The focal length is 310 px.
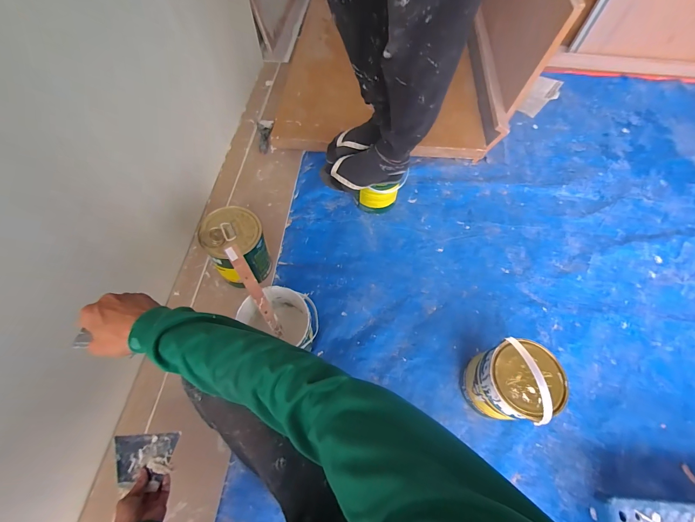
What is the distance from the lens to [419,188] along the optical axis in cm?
115.3

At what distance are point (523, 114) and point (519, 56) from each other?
0.313 metres

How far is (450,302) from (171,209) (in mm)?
901

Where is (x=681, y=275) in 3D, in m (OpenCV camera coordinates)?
(1.081, 0.046, 0.989)

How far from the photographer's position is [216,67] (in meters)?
1.098

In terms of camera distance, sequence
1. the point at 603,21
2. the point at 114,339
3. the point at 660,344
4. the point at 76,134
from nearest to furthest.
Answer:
the point at 114,339 < the point at 76,134 < the point at 660,344 < the point at 603,21

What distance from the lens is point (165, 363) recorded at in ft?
1.196

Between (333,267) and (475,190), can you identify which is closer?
(333,267)

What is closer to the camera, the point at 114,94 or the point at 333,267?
the point at 114,94

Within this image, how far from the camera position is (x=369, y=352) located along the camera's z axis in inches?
34.35

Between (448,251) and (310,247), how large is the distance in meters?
0.474

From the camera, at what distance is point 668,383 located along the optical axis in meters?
0.842

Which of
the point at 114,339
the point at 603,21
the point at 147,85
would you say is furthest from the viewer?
the point at 603,21

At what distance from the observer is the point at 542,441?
0.769m

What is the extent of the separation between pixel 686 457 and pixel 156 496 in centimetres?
121.9

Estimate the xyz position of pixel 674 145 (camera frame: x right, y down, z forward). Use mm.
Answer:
(1385, -487, 1291)

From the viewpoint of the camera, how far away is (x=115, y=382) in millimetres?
730

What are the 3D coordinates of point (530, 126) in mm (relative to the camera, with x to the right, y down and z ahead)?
(802, -591, 1339)

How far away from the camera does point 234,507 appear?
71.0 cm

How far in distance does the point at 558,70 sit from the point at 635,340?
134.8 cm

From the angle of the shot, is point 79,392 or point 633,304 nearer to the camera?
point 79,392

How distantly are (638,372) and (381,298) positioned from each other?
0.739m

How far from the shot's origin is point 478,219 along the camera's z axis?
1.091m
